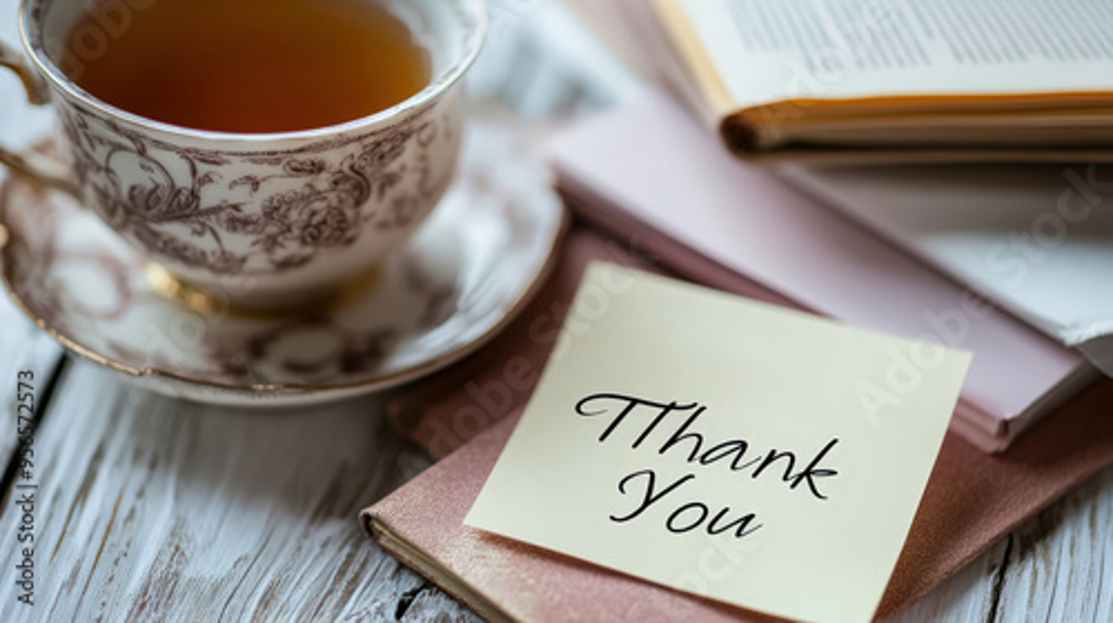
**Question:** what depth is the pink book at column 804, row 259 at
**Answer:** 374 mm

